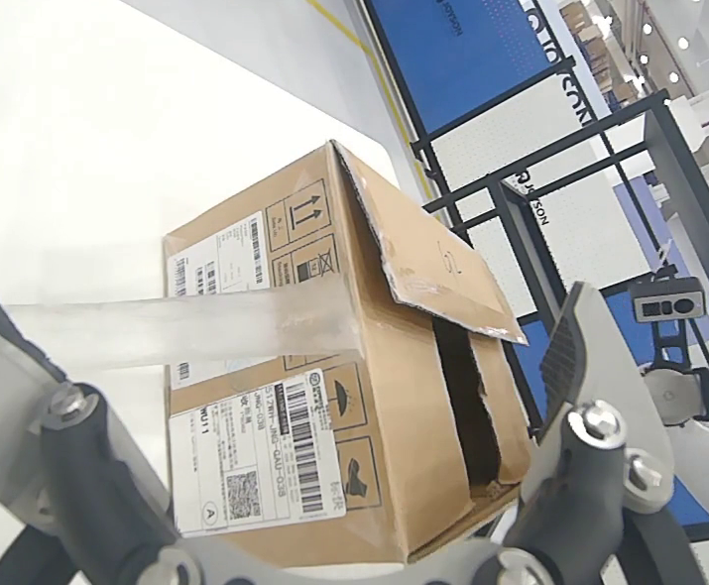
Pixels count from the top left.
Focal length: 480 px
measured depth of the point at [436, 127] (mm)	3359
measured depth of the point at [37, 9] (mm)	328
measured depth of the point at [544, 507] (mm)	74
camera distance difference the point at [234, 222] vs the point at [452, 568] (mm)	245
closest to lens, the point at [515, 96] or the point at [550, 148]	point at [550, 148]
